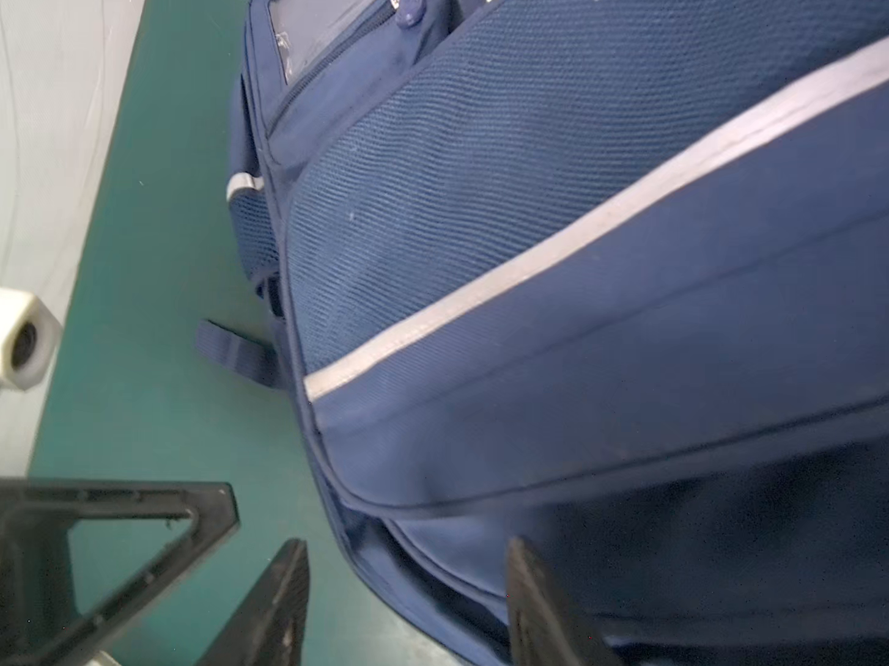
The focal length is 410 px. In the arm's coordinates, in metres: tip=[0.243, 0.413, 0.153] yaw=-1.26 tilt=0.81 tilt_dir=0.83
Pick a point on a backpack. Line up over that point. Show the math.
Backpack: pixel (600, 205)
Spot straight below the gripper: (465, 524)
Gap right in the picture ≈ 0.051 m
Gap up in the picture ≈ 0.088 m
Picture right, in the arm's axes = (cos(yaw), sin(yaw)) = (cos(-1.26), sin(-1.26)) = (0.306, -0.952)
Picture up, in the arm's axes = (-sin(yaw), cos(yaw)) = (0.952, 0.306)
Move = gap right * picture right + gap up * picture up = 0.051 * (0.306, -0.952) + 0.088 * (0.952, 0.306) = (0.099, -0.022) m
Target = tip + move = (0.243, 0.413) + (0.099, -0.022) = (0.342, 0.391) m
Length of the move = sqrt(0.099^2 + (-0.022)^2) = 0.101 m
Lined up to begin with (within 0.02 m)? 0.101 >= 0.02, so no
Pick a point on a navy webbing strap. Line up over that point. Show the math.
Navy webbing strap: pixel (221, 345)
Spot straight below the gripper: (465, 524)
Gap right in the picture ≈ -0.216 m
Gap up in the picture ≈ 0.093 m
Picture right, in the arm's axes = (cos(yaw), sin(yaw)) = (cos(-1.26), sin(-1.26)) = (0.306, -0.952)
Picture up, in the arm's axes = (-sin(yaw), cos(yaw)) = (0.952, 0.306)
Move = gap right * picture right + gap up * picture up = -0.216 * (0.306, -0.952) + 0.093 * (0.952, 0.306) = (0.022, 0.234) m
Target = tip + move = (0.243, 0.413) + (0.022, 0.234) = (0.265, 0.647) m
Length of the move = sqrt(0.022^2 + 0.234^2) = 0.235 m
Lined up to begin with (within 0.02 m)? 0.235 >= 0.02, so no
